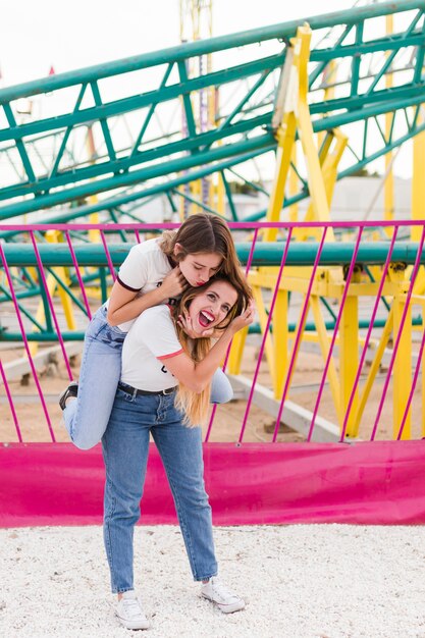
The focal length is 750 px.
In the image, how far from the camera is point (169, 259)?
8.25 ft

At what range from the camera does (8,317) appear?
17016 millimetres

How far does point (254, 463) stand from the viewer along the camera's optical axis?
12.6ft

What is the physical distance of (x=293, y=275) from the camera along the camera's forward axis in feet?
20.9

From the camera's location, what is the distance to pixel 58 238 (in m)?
9.12

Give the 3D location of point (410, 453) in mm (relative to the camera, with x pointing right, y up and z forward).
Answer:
(1036, -702, 3904)

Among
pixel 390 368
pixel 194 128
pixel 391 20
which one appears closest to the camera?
pixel 390 368

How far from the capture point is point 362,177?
148 ft

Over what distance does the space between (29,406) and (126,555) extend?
5351mm

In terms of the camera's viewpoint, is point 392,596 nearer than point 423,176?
Yes

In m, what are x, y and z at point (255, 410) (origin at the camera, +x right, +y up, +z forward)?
(0.45, -0.96, 7.84)

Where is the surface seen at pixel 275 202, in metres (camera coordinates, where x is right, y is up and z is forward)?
(0.60, 1.10, 7.05)

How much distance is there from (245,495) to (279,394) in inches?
104

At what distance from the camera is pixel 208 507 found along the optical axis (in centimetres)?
281

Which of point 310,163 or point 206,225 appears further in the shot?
point 310,163

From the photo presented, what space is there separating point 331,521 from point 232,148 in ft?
16.2

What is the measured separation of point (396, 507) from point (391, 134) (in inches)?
259

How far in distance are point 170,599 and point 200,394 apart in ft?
3.01

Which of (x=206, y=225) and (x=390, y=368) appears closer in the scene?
(x=206, y=225)

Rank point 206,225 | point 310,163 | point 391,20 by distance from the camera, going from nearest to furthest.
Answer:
point 206,225 → point 310,163 → point 391,20

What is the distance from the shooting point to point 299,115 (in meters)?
6.57

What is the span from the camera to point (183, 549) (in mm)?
3512

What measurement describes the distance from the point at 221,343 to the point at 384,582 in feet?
4.41
